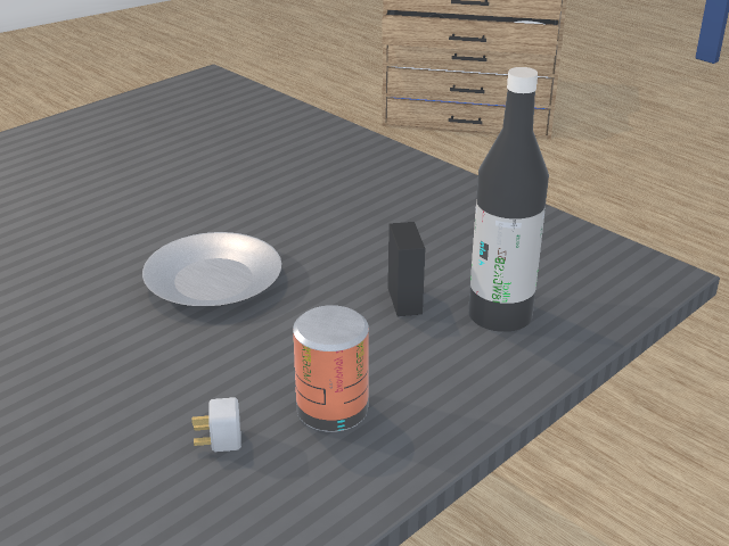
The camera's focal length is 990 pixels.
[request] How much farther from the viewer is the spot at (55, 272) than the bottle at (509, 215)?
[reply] 0.187 metres
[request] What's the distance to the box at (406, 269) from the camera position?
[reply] 1.133 metres
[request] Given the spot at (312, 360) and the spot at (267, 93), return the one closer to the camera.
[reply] the spot at (312, 360)
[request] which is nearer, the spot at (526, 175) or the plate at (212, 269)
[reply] the spot at (526, 175)
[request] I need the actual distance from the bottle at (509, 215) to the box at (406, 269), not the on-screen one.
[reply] 0.142 metres
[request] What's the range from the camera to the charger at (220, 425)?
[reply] 0.951 metres
